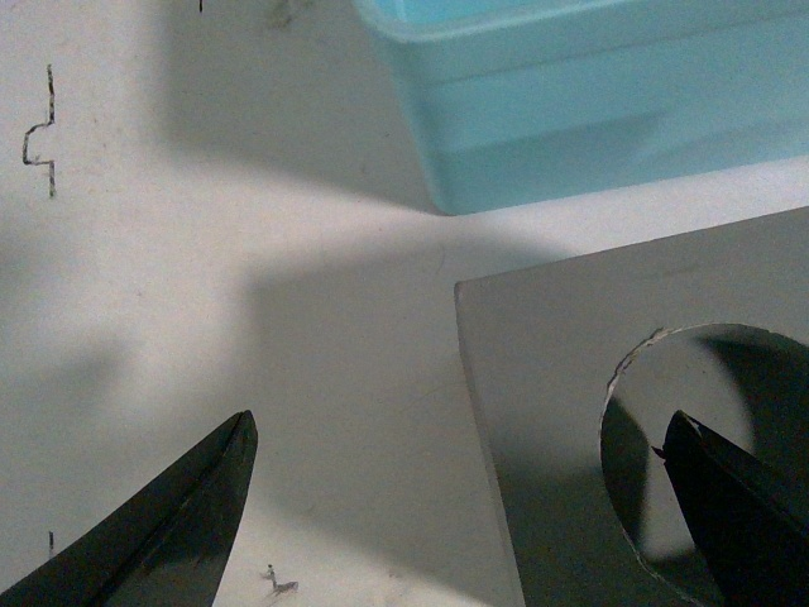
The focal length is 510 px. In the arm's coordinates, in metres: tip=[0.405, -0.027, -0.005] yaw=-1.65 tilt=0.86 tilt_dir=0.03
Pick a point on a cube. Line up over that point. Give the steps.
Cube: at (544, 367)
Spot straight below the gripper: (452, 445)
Gap right in the picture: about 0.019 m
Gap up in the picture: about 0.010 m
Picture right, in the arm's axes = (cos(yaw), sin(yaw)) = (cos(-1.65), sin(-1.65)) = (-0.079, -0.997)
Picture up, in the arm's axes = (-sin(yaw), cos(yaw)) = (0.997, -0.079)
Move = gap right * picture right + gap up * picture up = 0.019 * (-0.079, -0.997) + 0.010 * (0.997, -0.079) = (0.008, -0.020) m
Target = tip + move = (0.405, -0.027) + (0.008, -0.020) = (0.413, -0.047) m
Distance to move = sqrt(0.008^2 + (-0.020)^2) = 0.022 m
Already lined up (within 0.02 m)? 0.022 >= 0.02, so no
